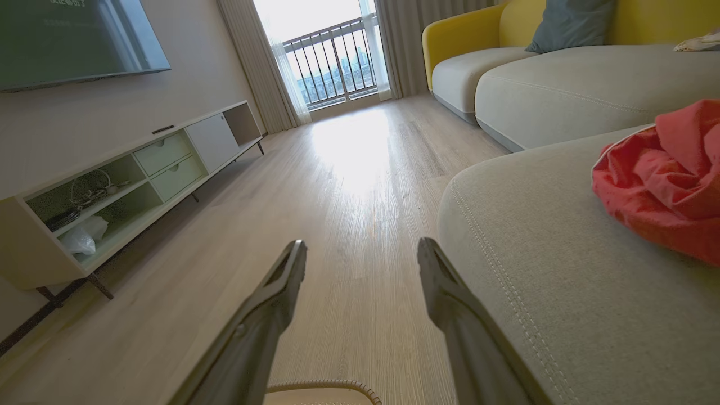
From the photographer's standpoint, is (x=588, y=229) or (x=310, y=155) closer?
(x=588, y=229)

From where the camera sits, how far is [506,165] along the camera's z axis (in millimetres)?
455

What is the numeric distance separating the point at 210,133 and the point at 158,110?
1.395 feet

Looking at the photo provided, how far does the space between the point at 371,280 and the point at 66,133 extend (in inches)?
64.42

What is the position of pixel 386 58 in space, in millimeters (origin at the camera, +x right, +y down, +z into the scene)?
(314, -1648, 3195)

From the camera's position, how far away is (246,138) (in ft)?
7.716

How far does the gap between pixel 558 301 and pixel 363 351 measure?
0.491 meters

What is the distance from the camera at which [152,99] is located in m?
1.862

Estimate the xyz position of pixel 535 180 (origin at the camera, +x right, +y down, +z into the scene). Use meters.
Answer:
(0.244, -0.031, 0.386)

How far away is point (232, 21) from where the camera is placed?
9.871 feet

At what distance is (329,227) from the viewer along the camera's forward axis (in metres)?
1.137

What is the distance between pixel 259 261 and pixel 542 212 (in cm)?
97.4

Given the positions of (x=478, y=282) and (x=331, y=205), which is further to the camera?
(x=331, y=205)

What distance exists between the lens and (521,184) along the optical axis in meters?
0.392

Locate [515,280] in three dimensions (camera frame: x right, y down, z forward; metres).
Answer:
(0.156, 0.078, 0.278)

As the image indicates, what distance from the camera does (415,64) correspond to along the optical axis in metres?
3.201

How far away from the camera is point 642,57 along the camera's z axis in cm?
77.3

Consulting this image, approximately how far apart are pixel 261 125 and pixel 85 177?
7.678 feet

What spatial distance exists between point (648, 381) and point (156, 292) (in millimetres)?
1355

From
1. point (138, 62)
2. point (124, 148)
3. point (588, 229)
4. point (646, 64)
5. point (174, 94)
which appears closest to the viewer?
point (588, 229)

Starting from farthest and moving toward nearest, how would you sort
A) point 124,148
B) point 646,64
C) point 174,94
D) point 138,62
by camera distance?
point 174,94 → point 138,62 → point 124,148 → point 646,64

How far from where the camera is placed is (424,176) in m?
1.299

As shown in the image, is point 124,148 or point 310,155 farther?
point 310,155
